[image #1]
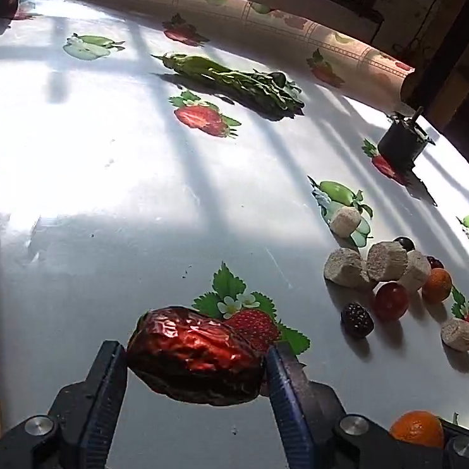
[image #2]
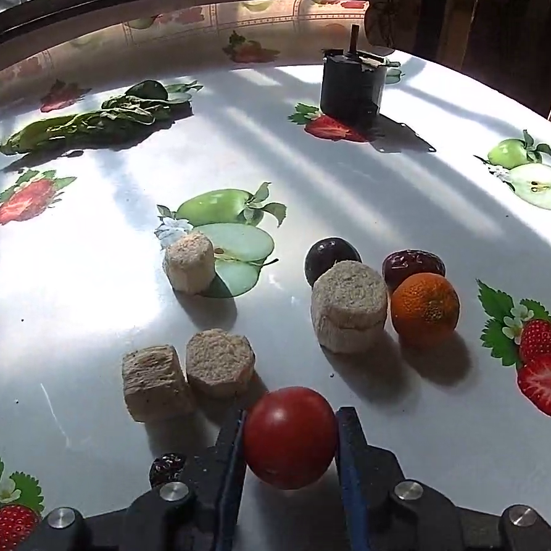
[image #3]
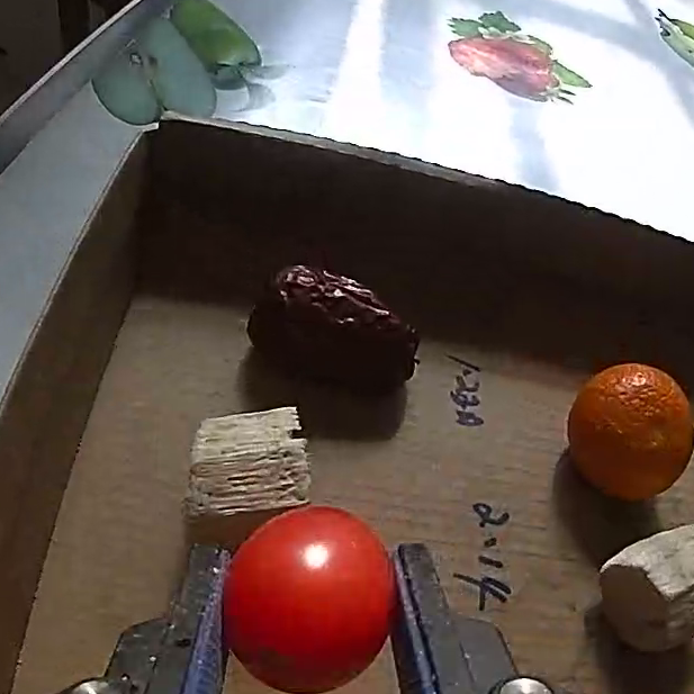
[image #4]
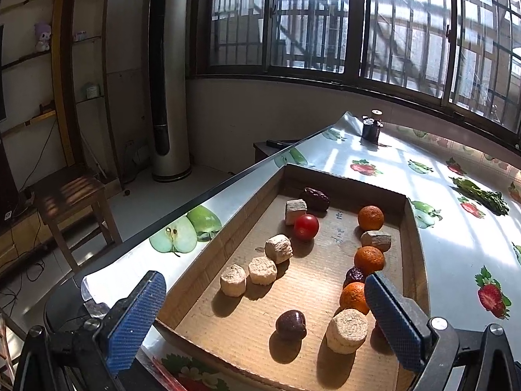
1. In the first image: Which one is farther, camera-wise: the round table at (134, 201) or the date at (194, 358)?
the round table
